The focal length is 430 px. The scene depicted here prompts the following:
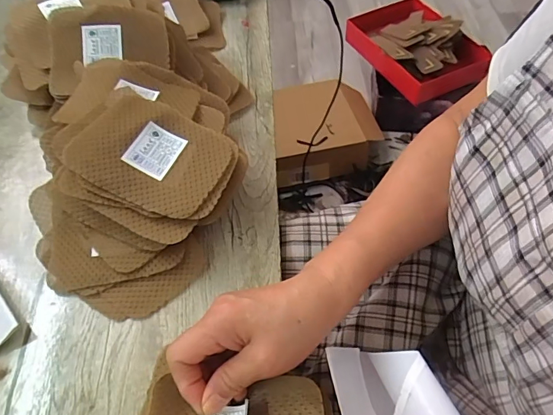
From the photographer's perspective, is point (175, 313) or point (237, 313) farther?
point (175, 313)

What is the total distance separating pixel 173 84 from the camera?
1.519 ft

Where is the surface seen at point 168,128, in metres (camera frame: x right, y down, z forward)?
(-0.100, -0.073, 0.394)

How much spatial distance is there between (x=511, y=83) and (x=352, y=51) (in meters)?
1.15

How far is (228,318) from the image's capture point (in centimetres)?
27.7

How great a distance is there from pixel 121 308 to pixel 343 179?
827 mm

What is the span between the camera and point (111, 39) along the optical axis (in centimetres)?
46.1

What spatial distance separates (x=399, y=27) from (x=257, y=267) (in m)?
1.05

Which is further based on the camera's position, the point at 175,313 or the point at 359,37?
the point at 359,37

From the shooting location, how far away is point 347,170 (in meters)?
1.12

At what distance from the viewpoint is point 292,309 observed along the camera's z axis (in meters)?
0.28

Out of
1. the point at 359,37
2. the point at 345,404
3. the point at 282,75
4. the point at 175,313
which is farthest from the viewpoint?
the point at 282,75

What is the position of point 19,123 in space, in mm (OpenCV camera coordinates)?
(-312, -102, 520)

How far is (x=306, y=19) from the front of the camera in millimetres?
1523

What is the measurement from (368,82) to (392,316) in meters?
1.12

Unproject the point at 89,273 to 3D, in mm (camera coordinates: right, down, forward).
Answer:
(-168, 59, 383)

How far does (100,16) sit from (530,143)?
1.438 feet

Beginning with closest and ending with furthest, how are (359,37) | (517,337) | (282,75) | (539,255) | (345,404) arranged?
(539,255)
(517,337)
(345,404)
(359,37)
(282,75)

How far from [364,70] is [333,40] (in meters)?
0.27

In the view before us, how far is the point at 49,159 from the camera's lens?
39.5 cm

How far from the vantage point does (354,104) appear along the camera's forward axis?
3.805 feet

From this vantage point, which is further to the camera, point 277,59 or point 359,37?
point 277,59

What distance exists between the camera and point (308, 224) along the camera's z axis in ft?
1.44
